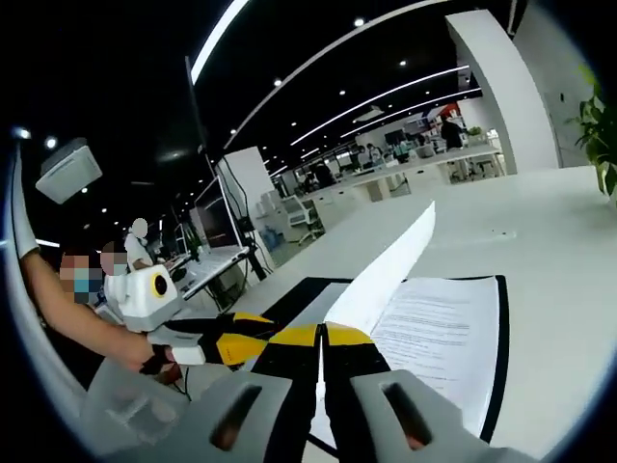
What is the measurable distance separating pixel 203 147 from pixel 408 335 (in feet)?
1.830

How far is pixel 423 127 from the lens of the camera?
12.590ft

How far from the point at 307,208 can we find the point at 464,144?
3.565m

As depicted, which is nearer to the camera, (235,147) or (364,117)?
(235,147)

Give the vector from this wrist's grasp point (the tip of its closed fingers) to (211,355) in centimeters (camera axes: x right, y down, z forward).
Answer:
(-10.3, 5.1, 2.4)

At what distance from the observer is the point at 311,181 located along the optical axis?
506.2 cm

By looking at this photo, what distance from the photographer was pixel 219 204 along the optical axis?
59.9cm

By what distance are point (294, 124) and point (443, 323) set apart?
513.2 centimetres

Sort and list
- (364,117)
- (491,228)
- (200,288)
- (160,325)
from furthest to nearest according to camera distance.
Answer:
1. (364,117)
2. (200,288)
3. (491,228)
4. (160,325)

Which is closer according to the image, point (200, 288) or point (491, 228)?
point (491, 228)

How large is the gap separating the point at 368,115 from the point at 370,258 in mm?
6033

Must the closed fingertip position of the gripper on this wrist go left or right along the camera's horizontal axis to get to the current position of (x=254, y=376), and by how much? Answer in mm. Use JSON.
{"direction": "left", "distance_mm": 25}

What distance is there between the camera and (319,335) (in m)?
0.098

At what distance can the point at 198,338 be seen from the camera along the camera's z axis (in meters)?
0.159

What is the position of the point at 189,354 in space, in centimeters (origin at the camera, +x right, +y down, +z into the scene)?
(-11.9, 11.1, 13.9)

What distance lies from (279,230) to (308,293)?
3.477 metres

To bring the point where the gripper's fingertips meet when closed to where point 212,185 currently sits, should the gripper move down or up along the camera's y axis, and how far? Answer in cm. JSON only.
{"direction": "up", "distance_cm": 22.7}

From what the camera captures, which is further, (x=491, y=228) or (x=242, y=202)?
(x=242, y=202)

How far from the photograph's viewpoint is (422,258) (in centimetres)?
40.6

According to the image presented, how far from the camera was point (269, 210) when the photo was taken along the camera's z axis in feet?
12.838

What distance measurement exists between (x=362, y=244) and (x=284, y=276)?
0.877 ft

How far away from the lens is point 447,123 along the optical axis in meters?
3.116

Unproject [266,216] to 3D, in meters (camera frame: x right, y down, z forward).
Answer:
(-1.020, -0.397, 4.055)

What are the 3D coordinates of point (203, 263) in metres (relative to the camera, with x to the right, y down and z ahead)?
(-0.421, 0.104, 0.674)

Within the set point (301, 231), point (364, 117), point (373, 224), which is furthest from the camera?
point (364, 117)

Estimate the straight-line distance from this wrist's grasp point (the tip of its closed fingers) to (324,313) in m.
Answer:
0.263

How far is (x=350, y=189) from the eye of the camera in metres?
2.610
